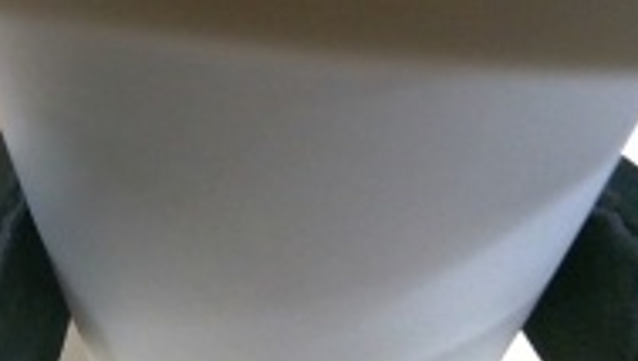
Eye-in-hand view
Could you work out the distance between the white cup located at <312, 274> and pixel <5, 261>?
3.2 centimeters
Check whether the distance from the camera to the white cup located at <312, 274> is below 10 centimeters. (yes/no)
Yes
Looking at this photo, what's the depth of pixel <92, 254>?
6.6 centimeters
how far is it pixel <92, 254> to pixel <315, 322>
2.1 centimeters
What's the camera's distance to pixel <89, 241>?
6.5 centimeters
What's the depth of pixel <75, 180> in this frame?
5.9 centimeters
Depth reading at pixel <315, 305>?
6.4 centimeters
